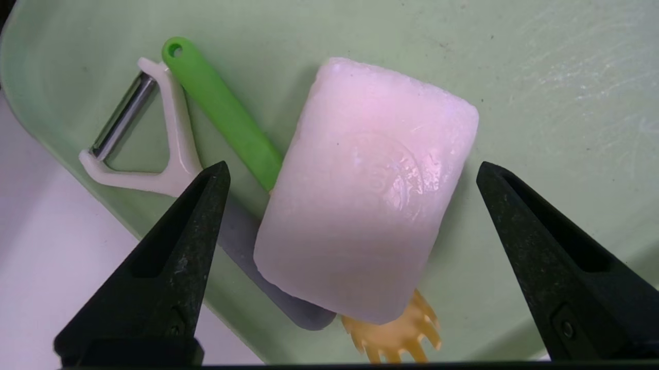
the soap bar end-to-end length (mm): 84
measured depth of the soap bar (mm): 106
the soap bar physical width (mm): 56
